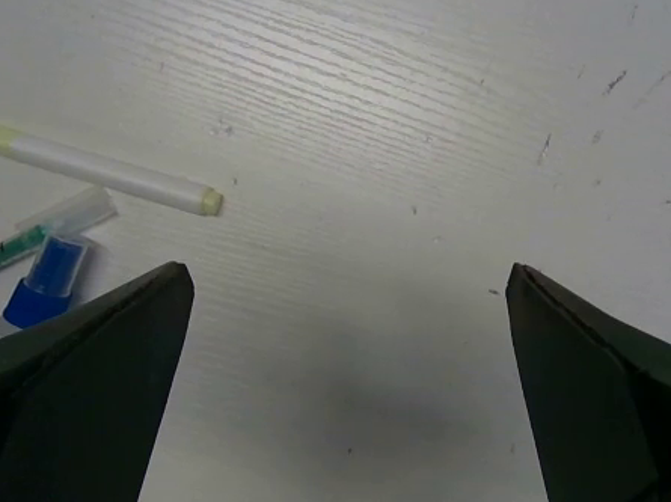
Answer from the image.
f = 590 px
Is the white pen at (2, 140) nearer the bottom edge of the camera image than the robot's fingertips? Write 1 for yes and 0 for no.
0.

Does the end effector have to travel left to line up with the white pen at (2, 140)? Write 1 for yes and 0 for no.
1

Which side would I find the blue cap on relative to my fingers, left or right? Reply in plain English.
The answer is left.

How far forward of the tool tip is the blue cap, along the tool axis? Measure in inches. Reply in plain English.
Roughly 1.8 inches ahead of the tips.

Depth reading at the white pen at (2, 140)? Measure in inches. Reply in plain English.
Roughly 10.2 inches.

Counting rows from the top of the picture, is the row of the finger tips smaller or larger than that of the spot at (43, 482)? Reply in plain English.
The row number is smaller for the finger tips.

